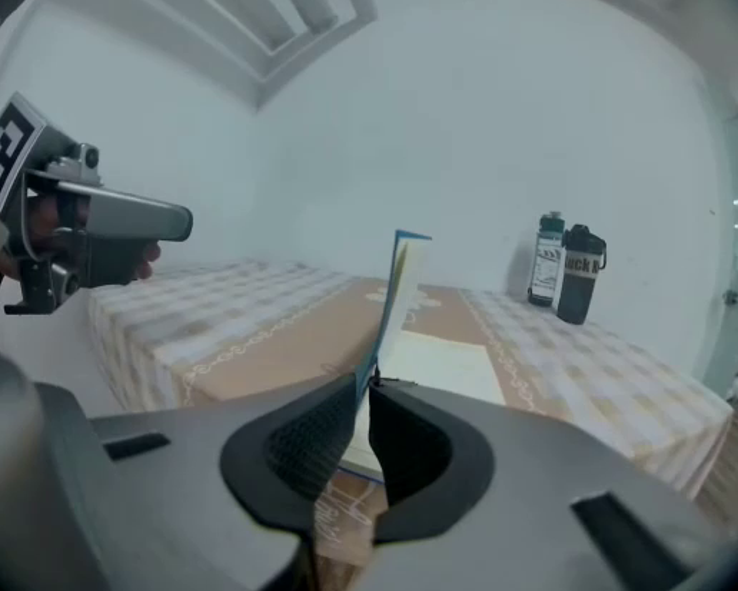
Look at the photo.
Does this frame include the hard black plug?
no

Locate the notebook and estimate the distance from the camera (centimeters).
(439,372), 22.9 centimetres

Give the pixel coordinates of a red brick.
can't see any red brick

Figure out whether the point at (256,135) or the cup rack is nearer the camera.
not in view

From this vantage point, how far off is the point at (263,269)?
roughly 67.6 centimetres

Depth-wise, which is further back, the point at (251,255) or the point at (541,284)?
the point at (251,255)

